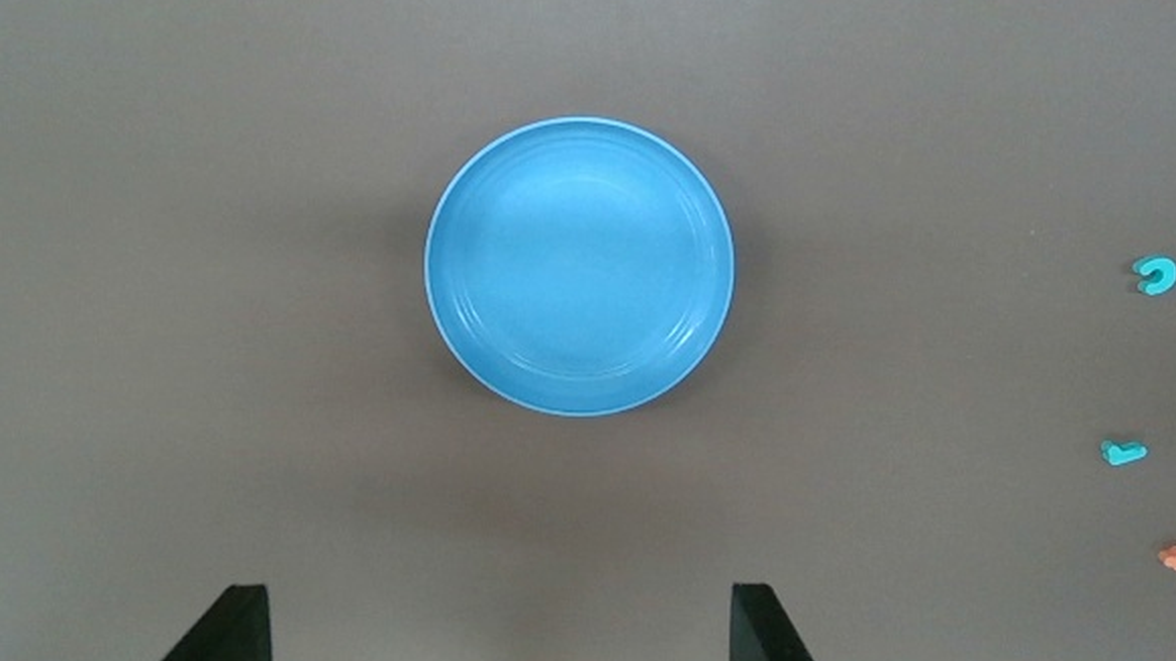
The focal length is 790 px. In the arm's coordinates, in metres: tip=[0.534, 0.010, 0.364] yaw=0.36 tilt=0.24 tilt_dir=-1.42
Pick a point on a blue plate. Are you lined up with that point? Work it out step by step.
Blue plate: at (582, 265)
Spot straight below the gripper: (564, 219)
Gap right in the image: about 0.013 m
Gap up in the image: about -0.031 m
Image right, in the arm's axes = (cos(yaw), sin(yaw)) = (cos(0.36), sin(0.36)) = (0.936, 0.352)
Image up, in the arm's axes = (-sin(yaw), cos(yaw)) = (-0.352, 0.936)
Move = gap right * image right + gap up * image up = 0.013 * (0.936, 0.352) + (-0.031) * (-0.352, 0.936) = (0.023, -0.024) m
Target = tip + move = (0.534, 0.010) + (0.023, -0.024) = (0.557, -0.014) m
Length of the move = sqrt(0.023^2 + (-0.024)^2) = 0.033 m
Lined up (within 0.02 m)? 0.033 >= 0.02, so no
